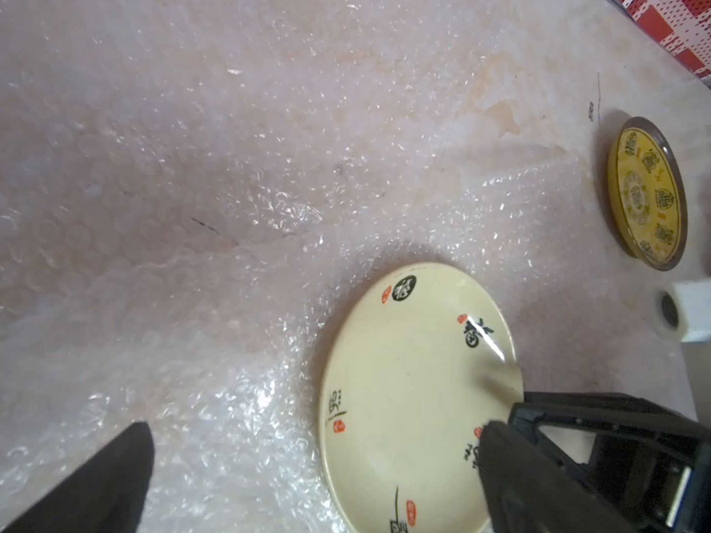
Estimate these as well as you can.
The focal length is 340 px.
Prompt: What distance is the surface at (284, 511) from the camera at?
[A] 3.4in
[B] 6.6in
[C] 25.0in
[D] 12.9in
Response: [B] 6.6in

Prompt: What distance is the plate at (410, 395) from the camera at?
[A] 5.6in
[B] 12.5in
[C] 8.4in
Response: [C] 8.4in

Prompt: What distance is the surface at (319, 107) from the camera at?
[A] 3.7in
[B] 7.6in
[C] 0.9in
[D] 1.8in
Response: [B] 7.6in

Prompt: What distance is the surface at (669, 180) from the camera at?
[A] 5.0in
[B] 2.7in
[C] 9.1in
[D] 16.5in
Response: [D] 16.5in

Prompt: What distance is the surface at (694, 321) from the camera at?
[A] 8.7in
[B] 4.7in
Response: [A] 8.7in

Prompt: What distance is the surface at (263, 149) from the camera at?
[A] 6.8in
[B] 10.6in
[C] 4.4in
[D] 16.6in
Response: [A] 6.8in

